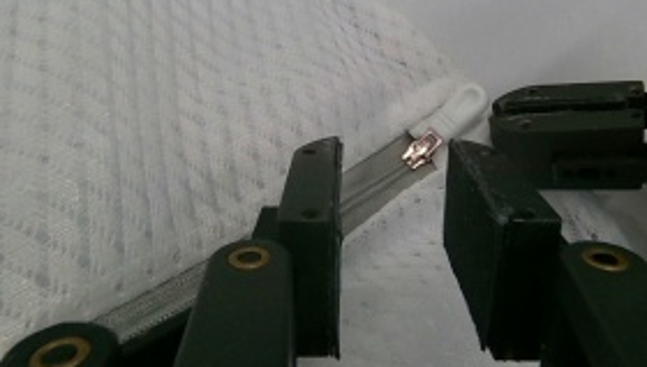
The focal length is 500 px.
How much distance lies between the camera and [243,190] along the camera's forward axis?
0.127 metres

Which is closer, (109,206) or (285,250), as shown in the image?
(285,250)

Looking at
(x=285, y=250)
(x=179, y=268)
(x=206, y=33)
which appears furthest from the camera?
(x=206, y=33)

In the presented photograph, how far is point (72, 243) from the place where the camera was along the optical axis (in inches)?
4.06

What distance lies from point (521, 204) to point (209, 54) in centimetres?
11.0

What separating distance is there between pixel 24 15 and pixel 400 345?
12.9 cm

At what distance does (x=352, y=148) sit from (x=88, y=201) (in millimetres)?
72

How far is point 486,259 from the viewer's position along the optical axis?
0.078 metres

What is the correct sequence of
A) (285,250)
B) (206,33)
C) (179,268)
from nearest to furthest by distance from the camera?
1. (285,250)
2. (179,268)
3. (206,33)

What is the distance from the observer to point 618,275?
64mm

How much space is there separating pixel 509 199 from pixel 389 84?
0.097 m

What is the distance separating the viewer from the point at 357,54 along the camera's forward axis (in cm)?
16.9

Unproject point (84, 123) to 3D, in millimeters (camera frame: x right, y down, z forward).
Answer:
(-56, -14, 120)

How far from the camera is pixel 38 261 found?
10.0 cm

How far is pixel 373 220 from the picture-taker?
0.135 m

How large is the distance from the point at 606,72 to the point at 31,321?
21.6cm

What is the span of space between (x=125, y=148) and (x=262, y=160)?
0.034 metres

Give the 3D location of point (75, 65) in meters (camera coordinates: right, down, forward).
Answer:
(-0.063, -0.030, 0.129)

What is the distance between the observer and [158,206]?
0.115 metres

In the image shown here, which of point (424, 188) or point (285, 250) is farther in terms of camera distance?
point (424, 188)

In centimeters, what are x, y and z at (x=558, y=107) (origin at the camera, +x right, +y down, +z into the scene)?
(6.8, -2.2, 14.2)

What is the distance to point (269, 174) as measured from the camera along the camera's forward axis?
0.133 meters

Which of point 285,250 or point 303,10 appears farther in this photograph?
point 303,10
